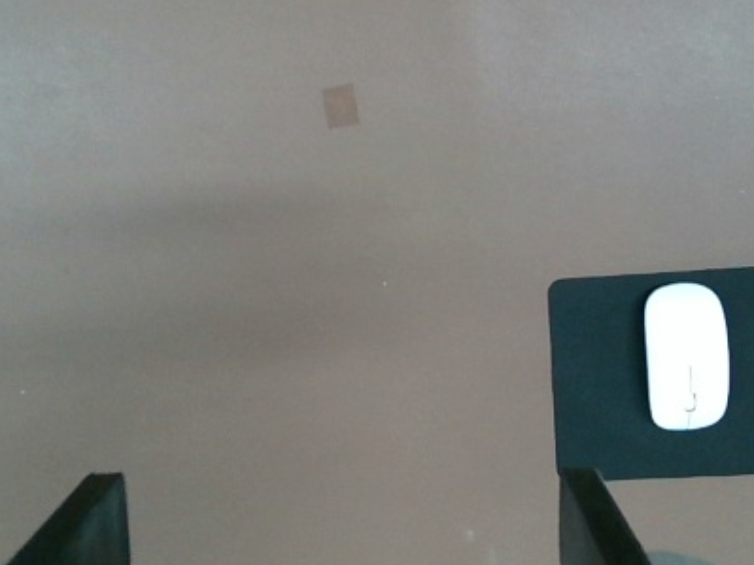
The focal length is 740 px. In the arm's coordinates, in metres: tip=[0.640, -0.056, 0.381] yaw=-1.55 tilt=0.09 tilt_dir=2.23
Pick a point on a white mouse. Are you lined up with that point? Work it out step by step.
White mouse: at (683, 312)
Where the gripper would land: (419, 214)
Offset right in the image ≈ 0.191 m
Offset up in the image ≈ -0.071 m
Image right, in the arm's axes = (cos(yaw), sin(yaw)) = (cos(-1.55), sin(-1.55)) = (0.021, -1.000)
Image up, in the arm's axes = (-sin(yaw), cos(yaw)) = (1.000, 0.021)
Move = offset right * image right + offset up * image up = 0.191 * (0.021, -1.000) + (-0.071) * (1.000, 0.021) = (-0.067, -0.192) m
Goal = tip + move = (0.640, -0.056) + (-0.067, -0.192) = (0.573, -0.248) m
Distance to move = sqrt((-0.067)^2 + (-0.192)^2) = 0.203 m
Lined up (within 0.02 m)? 0.203 >= 0.02, so no
